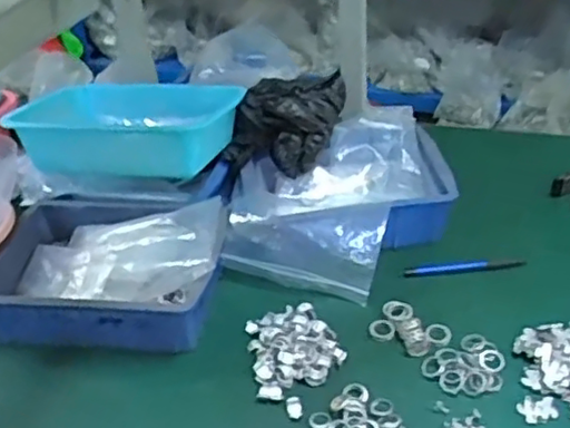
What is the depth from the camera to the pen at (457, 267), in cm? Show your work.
Opposite edges: (403, 273), (526, 262)
True span across the view ≈ 14.3 cm
Apparent span = √((526 − 403)² + (273 − 262)²) = 123 px
Focal length ≈ 720 px
Distance from the camera = focal length × true span / apparent span = 720 × 14.3 / 123 = 83.7 cm
